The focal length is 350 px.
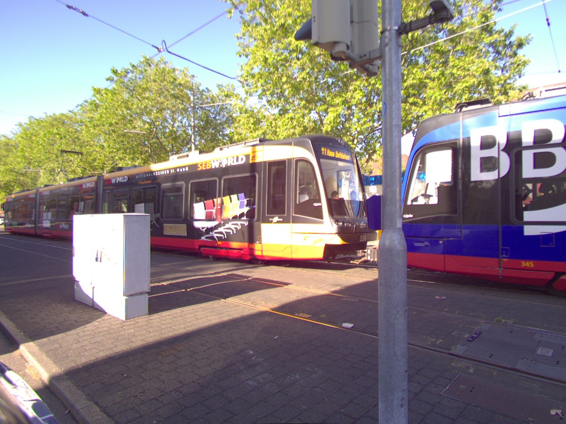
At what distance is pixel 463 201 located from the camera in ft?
21.4

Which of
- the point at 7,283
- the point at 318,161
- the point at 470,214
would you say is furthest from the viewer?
the point at 318,161

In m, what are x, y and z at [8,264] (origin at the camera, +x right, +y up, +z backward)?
(-8.52, -1.58, -11.34)

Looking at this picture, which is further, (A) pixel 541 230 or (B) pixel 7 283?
(B) pixel 7 283

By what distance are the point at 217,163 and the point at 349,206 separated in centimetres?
441

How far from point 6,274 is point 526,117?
38.6 feet

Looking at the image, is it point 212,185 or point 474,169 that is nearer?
point 474,169

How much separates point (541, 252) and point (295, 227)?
4874 millimetres

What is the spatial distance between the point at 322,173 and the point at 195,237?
438cm

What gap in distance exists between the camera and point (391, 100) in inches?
75.6

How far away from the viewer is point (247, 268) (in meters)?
9.28

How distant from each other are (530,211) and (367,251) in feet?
12.1

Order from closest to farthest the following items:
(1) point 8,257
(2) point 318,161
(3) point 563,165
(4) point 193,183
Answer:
(3) point 563,165, (2) point 318,161, (4) point 193,183, (1) point 8,257

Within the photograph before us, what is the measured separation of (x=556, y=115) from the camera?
17.8 ft

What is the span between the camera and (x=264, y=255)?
9.15m

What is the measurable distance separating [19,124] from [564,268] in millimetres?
77436

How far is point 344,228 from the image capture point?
7.81m

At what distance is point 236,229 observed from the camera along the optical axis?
9772mm

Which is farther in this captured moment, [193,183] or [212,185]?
[212,185]

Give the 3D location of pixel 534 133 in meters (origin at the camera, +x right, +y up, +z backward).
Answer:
(4.10, 1.25, -5.59)

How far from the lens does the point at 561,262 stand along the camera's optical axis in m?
5.37

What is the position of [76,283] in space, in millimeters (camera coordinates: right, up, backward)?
(-4340, -1464, -7645)

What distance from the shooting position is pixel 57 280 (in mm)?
8012
